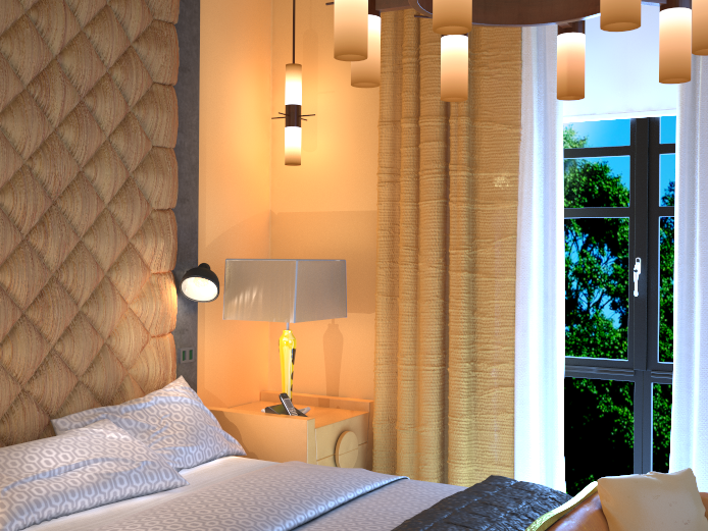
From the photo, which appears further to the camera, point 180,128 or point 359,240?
point 359,240

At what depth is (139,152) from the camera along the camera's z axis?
404 cm

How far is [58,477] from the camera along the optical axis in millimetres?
3172

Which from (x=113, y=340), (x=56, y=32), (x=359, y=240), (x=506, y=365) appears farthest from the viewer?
(x=359, y=240)

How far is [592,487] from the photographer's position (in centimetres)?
328

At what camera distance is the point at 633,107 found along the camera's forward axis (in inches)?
171

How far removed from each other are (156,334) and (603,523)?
7.07ft

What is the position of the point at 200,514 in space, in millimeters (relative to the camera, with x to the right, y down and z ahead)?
(-494, 801, 2916)

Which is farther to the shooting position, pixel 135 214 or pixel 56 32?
pixel 135 214

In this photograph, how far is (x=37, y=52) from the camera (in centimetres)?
353

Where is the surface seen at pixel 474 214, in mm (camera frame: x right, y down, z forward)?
(584, -246, 4364)

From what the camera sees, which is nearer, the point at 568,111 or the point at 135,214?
the point at 135,214

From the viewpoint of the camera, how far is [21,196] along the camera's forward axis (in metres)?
3.48

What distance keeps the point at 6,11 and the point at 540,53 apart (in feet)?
7.70

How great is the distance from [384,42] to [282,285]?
1343 millimetres

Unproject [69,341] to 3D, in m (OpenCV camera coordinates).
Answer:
(-1.16, 0.31, 3.71)

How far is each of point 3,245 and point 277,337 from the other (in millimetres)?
1975

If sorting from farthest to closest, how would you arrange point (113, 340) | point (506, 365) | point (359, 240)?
point (359, 240)
point (506, 365)
point (113, 340)

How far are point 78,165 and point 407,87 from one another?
1.64m

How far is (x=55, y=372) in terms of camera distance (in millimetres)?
3634

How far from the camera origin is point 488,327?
433 cm

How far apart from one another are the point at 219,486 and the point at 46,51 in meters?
1.83

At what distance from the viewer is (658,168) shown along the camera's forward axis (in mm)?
4327
